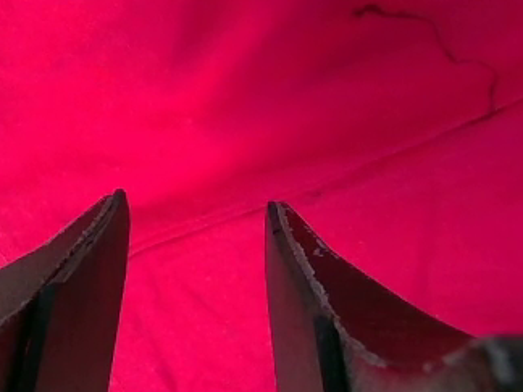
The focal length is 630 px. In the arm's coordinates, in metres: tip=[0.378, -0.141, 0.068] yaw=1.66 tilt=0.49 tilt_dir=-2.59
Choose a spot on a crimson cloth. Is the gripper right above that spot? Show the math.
Crimson cloth: pixel (418, 4)
Going straight down, the gripper lands at: (244, 120)
Error right in the picture ≈ 0.047 m
Error up in the picture ≈ 0.040 m
Picture right, in the arm's axes = (cos(yaw), sin(yaw)) = (cos(1.66), sin(1.66)) = (-0.089, 0.996)
Picture up, in the arm's axes = (-sin(yaw), cos(yaw)) = (-0.996, -0.089)
Move = error right × picture right + error up × picture up = 0.047 × (-0.089, 0.996) + 0.040 × (-0.996, -0.089) = (-0.044, 0.043) m
New position = tip + move = (0.378, -0.141) + (-0.044, 0.043) = (0.334, -0.098) m
Distance to move = √((-0.044)² + 0.043²) = 0.062 m
Lined up (within 0.02 m)? 0.062 ≥ 0.02, so no
